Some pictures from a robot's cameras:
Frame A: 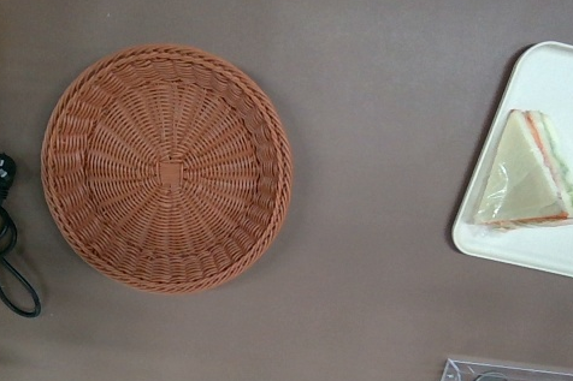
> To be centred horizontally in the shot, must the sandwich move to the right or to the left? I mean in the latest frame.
left
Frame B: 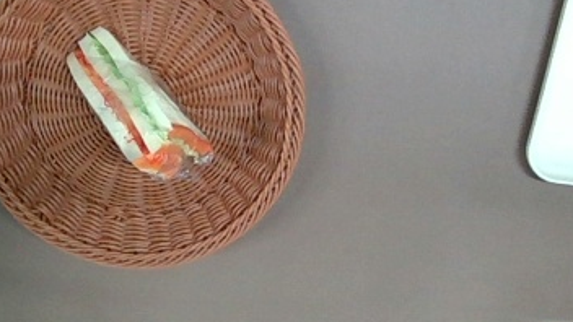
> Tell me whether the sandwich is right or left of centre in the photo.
left
